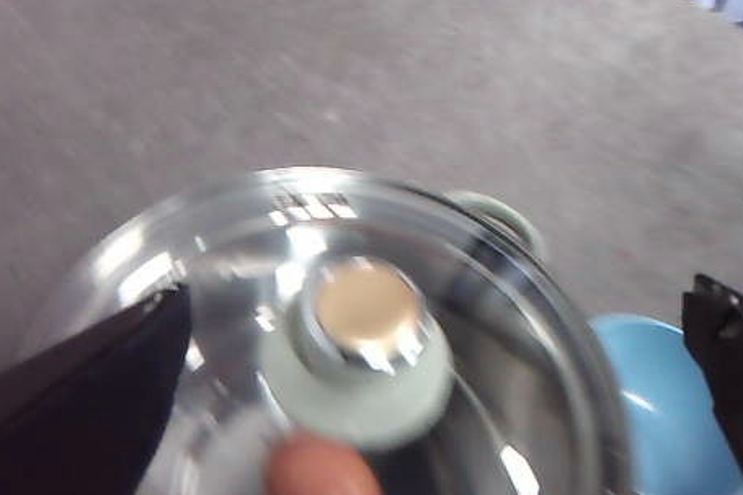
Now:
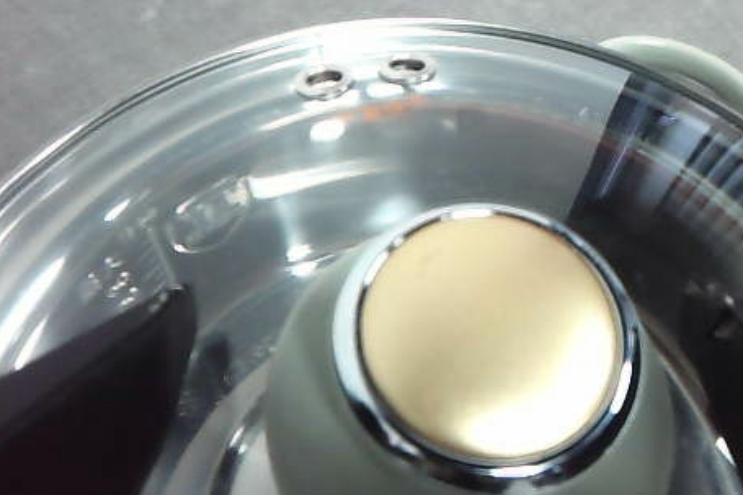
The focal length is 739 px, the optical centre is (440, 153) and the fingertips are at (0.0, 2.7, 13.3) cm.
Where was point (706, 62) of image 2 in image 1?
[505, 210]
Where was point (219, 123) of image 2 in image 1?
[224, 222]
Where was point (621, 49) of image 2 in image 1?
[454, 198]
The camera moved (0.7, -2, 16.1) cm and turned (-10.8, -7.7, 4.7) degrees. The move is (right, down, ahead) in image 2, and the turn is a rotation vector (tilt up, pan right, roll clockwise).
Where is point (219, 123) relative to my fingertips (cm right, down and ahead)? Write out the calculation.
Same point in image 1: (224, 222)
Lens distortion: small
Corrected for the turn = (224, 222) rotated by (10.8, 7.7, -4.7) degrees = (329, 95)
Shift in x = 329 - 219 = 110 px
Pixels from centre = 329 - 440 = -111 px
Depth = (focal length · move right - pixels from centre · move ahead) / shift = (739 · 0.7 - (-111) · 16.1) / 110 = (517.3 - (-1787.1)) / 110 = 2304.4 / 110 = 20.9 cm
Right of the camera = (x - centre x) · depth / focal length = (219 - 440) · 20.9 / 739 = -6.3 cm
Down from the camera = (y - centre y) · depth / focal length = (123 - 153) · 20.9 / 739 = -0.8 cm
Offset = (right, down, depth) - fingertips = (-6.3, -0.8, 20.9) - (0.0, 2.7, 13.3) = (-6.3, -3.5, 7.6) cm
Between the fingers? no
